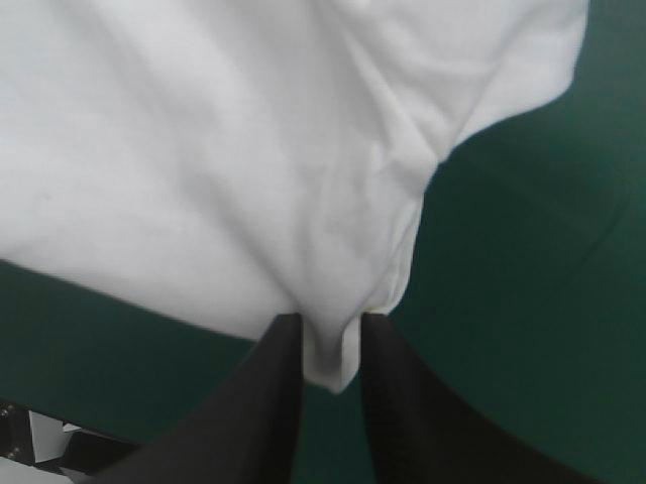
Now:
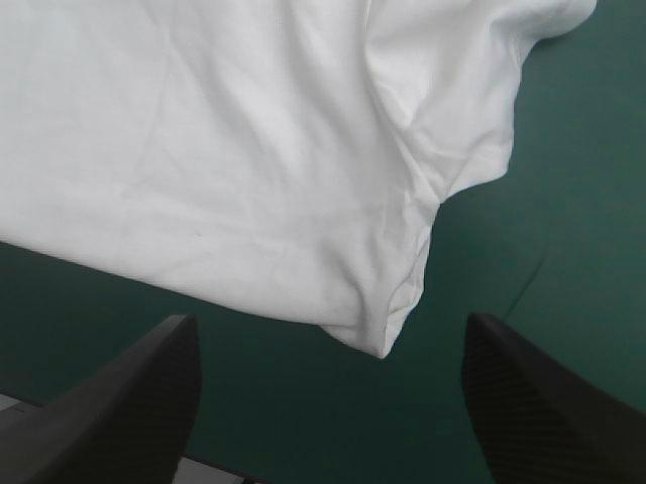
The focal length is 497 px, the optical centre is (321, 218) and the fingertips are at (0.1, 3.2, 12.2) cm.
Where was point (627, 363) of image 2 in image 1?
out of view
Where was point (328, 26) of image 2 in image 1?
out of view
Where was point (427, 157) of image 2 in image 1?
[412, 77]
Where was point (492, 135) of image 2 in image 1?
[543, 13]
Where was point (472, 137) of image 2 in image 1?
[505, 25]
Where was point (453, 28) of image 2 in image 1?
out of view
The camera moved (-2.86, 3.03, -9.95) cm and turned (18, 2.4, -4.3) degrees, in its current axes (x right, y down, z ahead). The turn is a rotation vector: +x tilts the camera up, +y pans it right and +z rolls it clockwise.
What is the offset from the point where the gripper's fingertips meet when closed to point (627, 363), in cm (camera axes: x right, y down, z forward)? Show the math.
Same point in image 1: out of view, so can't triangulate
Depth by eye ≈ 22.7 cm
Right of the camera ≈ 13.8 cm
Down from the camera ≈ 6.5 cm
Offset = (right, down, depth) − fingertips = (13.8, 6.5, 22.7) − (0.1, 3.2, 12.2) = (13.7, 3.3, 10.5) cm
Between the fingers? no
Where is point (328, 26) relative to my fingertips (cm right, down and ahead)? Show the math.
Same point in image 1: out of view, so can't triangulate
Depth by eye ≈ 22.3 cm
Right of the camera = (x − centre x) × depth / focal length = (328 − 321) × 22.3 / 497 = 0.3 cm
Down from the camera = (y − centre y) × depth / focal length = (26 − 218) × 22.3 / 497 = -8.6 cm
Offset = (right, down, depth) − fingertips = (0.3, -8.6, 22.3) − (0.1, 3.2, 12.2) = (0.2, -11.8, 10.1) cm
Between the fingers? no
